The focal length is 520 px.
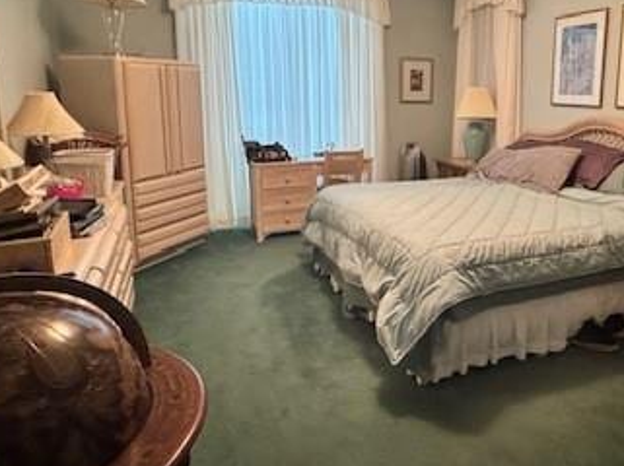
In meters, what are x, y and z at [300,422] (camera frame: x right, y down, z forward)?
(-0.02, 0.74, 2.23)

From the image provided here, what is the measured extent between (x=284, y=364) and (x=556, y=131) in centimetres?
275

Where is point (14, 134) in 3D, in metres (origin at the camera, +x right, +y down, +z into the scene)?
(-1.32, -0.48, 2.67)

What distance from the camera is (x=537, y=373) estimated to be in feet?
7.78

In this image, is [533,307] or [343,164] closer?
[533,307]

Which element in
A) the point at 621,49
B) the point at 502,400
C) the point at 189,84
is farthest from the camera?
the point at 189,84

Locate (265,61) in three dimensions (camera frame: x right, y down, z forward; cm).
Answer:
(-39, -159, 478)

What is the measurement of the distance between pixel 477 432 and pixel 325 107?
11.8ft

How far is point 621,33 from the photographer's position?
3140 mm

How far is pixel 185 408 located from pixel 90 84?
3.21 metres

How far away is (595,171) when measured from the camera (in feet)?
10.2

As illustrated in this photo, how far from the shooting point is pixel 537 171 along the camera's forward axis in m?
3.38

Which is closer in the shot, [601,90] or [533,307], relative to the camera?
[533,307]

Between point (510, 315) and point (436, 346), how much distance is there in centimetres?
42

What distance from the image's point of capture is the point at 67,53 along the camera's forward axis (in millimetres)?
4266

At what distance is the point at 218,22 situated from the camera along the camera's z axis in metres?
4.54

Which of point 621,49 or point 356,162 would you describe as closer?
point 621,49

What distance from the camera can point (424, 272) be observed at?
2232 mm

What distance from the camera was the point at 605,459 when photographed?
72.0 inches

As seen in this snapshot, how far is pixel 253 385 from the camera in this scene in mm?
2517

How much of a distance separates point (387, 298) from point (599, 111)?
237 cm

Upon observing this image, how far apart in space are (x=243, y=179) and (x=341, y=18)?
5.81ft

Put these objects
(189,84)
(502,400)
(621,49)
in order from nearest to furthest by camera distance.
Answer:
(502,400) → (621,49) → (189,84)
